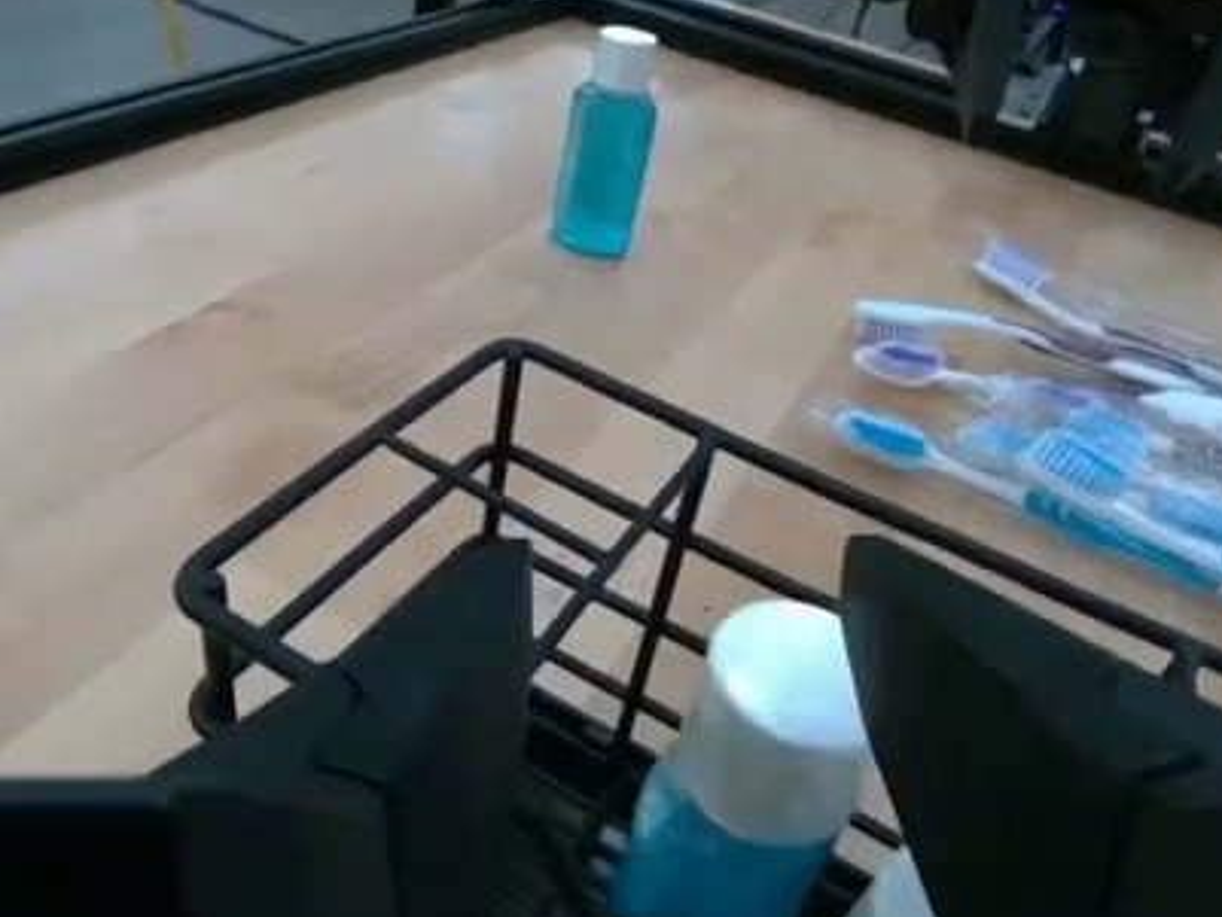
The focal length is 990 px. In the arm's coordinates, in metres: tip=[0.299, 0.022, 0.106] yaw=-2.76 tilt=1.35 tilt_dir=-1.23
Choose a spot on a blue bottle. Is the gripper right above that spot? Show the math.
Blue bottle: pixel (742, 750)
Where the gripper would land: below the picture
Error right in the picture: about 0.017 m
Error up in the picture: about 0.004 m
Picture right, in the arm's axes = (cos(yaw), sin(yaw)) = (cos(-2.76), sin(-2.76)) = (-0.928, -0.372)
Picture up, in the arm's axes = (-sin(yaw), cos(yaw)) = (0.372, -0.928)
Move = error right * picture right + error up * picture up = 0.017 * (-0.928, -0.372) + 0.004 * (0.372, -0.928) = (-0.014, -0.010) m
New position = tip + move = (0.299, 0.022) + (-0.014, -0.010) = (0.285, 0.012) m
Distance to move = sqrt((-0.014)^2 + (-0.010)^2) = 0.017 m
Lined up (within 0.02 m)? 0.017 < 0.02, so yes
